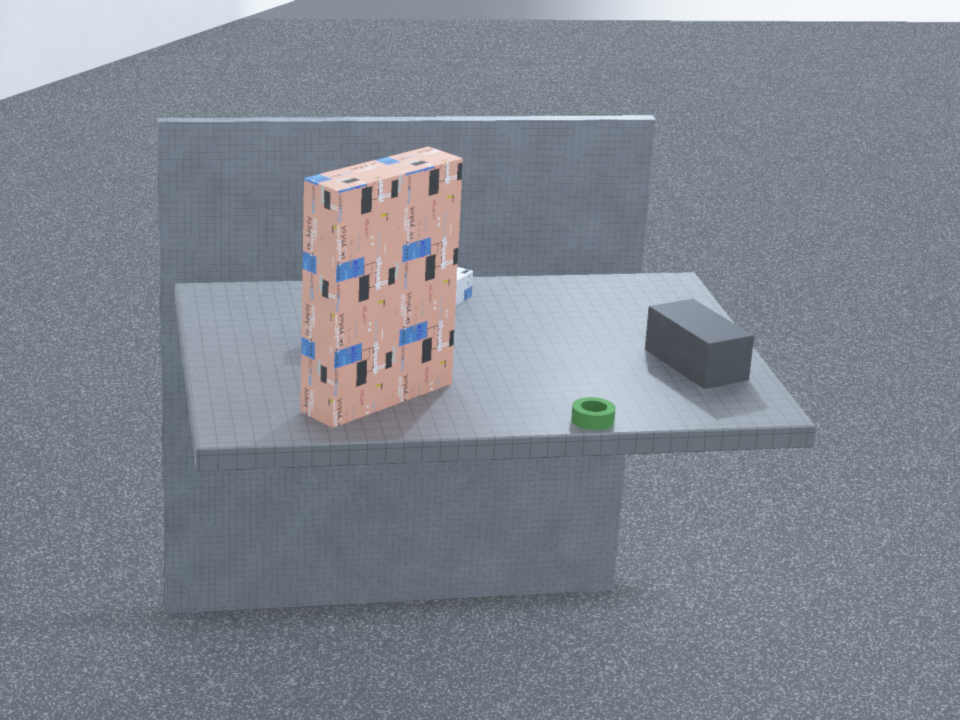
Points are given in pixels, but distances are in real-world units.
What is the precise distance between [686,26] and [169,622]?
441.5cm

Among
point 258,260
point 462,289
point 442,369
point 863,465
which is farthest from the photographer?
point 863,465

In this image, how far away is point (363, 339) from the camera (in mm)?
2262

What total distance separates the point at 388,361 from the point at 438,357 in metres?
0.086

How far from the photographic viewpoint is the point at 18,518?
346.7 centimetres

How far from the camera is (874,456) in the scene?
12.713 ft

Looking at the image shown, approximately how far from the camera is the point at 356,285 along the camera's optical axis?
2.225 metres

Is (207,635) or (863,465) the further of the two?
(863,465)

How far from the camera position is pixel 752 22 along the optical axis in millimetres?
7191

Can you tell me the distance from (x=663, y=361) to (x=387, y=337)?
0.400m

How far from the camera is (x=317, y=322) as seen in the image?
7.353ft

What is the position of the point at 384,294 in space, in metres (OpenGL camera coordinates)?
(-0.110, 0.076, -2.264)

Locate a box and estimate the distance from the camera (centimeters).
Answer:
(379,283), 225.2 centimeters

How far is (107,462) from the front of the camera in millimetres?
3684

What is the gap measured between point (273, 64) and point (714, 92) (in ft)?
4.663

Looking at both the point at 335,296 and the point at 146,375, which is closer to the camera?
the point at 335,296

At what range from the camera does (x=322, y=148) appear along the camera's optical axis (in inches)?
115.42

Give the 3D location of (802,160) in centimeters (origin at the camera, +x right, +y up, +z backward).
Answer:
(93.0, 57.6, -565.8)
